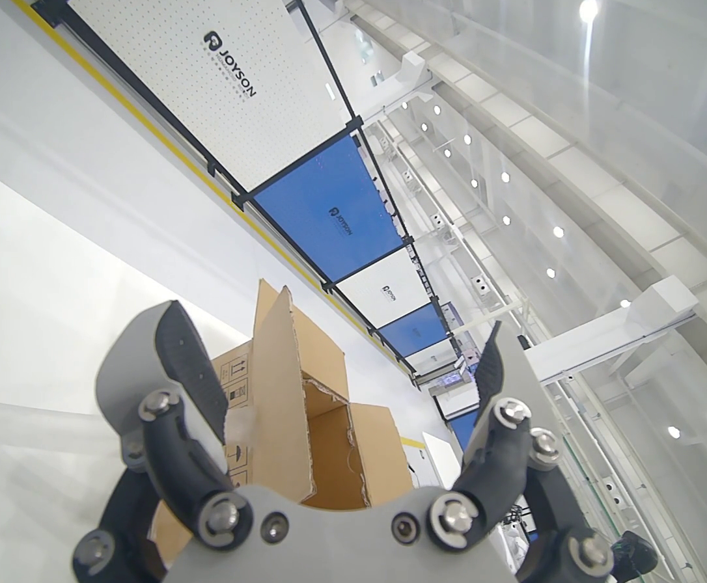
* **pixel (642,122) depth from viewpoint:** 597 cm
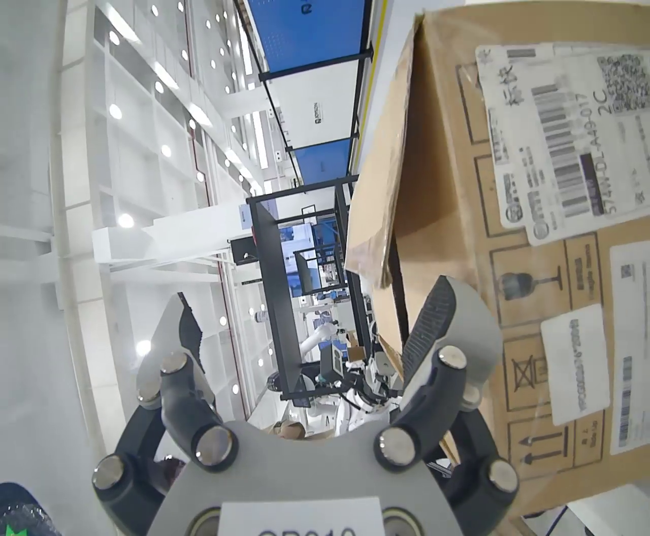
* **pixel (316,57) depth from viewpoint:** 227 cm
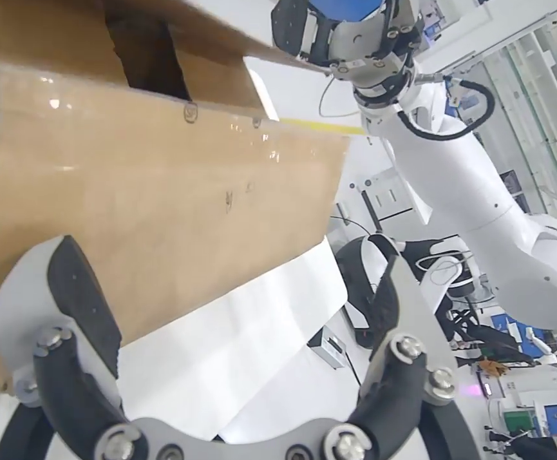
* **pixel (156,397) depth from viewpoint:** 31 cm
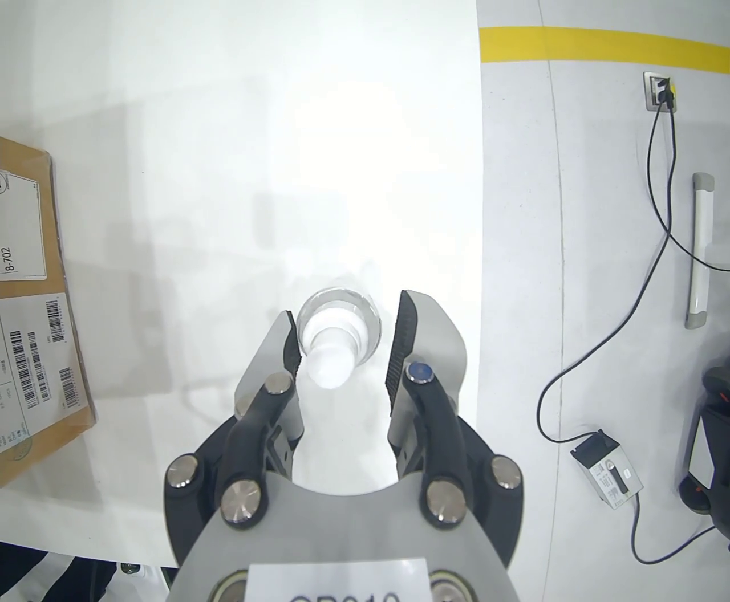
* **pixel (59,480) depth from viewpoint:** 25 cm
